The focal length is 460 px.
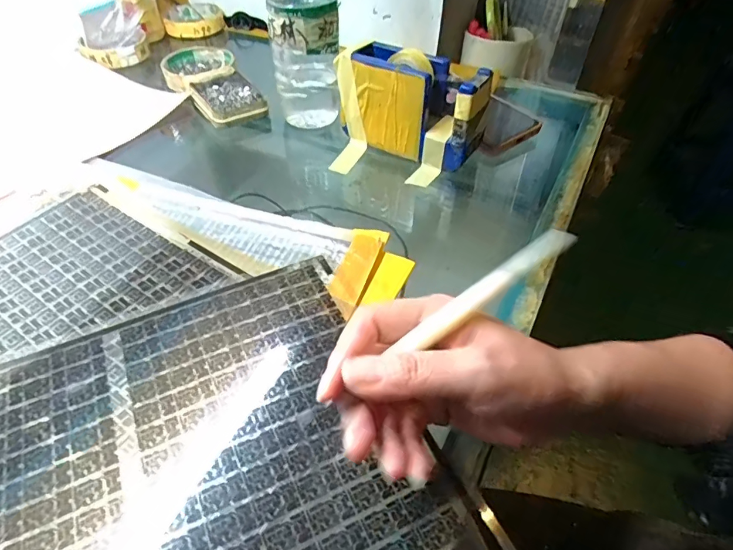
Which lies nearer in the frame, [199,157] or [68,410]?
[68,410]

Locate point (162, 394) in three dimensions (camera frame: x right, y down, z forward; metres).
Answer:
(-0.115, 0.067, 0.261)

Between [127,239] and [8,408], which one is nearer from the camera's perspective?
[8,408]

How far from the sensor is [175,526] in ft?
0.704

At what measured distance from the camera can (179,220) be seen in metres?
0.372

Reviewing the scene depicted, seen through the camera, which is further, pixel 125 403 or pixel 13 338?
pixel 13 338

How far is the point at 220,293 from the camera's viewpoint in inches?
12.31

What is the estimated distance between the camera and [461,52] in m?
0.636

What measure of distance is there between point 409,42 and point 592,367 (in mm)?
512

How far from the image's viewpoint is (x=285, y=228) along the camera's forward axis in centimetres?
36.2

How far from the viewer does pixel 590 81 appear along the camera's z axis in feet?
2.924

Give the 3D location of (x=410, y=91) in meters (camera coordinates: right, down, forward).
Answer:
(0.038, -0.157, 0.397)

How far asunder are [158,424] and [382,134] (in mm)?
313

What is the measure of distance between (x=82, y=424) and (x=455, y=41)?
0.606 metres

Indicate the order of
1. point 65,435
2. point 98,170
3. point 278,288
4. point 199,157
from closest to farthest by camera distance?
1. point 65,435
2. point 278,288
3. point 98,170
4. point 199,157

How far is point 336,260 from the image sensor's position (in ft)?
1.107

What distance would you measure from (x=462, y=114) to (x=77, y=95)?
437 millimetres

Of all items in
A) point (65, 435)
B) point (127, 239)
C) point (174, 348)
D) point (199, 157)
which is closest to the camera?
point (65, 435)

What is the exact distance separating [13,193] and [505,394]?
425 mm

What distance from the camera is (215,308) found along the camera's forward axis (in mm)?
304

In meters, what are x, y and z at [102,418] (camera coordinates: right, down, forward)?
(-0.143, 0.078, 0.252)

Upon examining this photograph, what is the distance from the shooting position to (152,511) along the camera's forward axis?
8.62 inches
